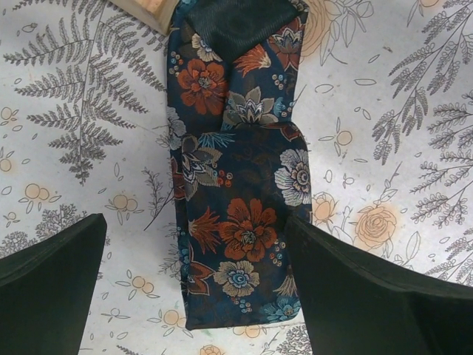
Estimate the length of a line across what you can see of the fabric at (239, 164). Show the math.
True size ≈ 13.8 cm
Endpoints: (237, 58), (243, 325)
Apparent size = sqrt((243 - 237)^2 + (325 - 58)^2) = 267 px
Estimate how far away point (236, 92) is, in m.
0.175
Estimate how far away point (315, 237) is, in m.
0.113
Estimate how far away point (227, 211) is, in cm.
14.2
